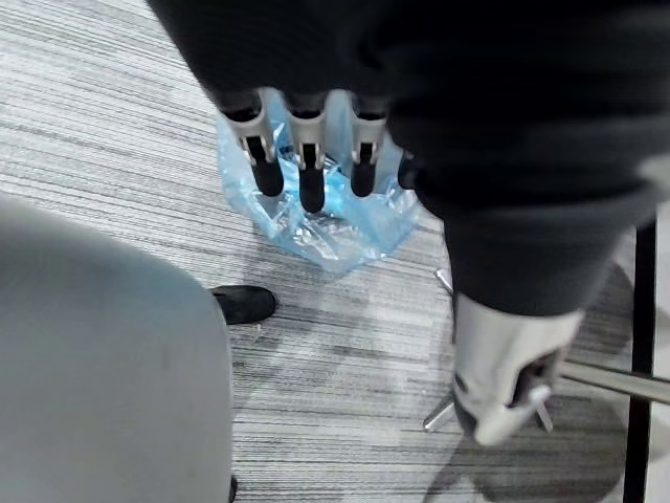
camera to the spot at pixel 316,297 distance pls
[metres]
approximately 0.594m
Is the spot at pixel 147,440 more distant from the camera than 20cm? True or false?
false
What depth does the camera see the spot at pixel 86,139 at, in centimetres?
approximately 49.3cm
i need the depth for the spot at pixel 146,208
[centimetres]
approximately 51.1cm
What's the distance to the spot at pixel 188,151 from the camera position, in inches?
approximately 21.3in
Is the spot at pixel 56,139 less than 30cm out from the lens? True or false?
false
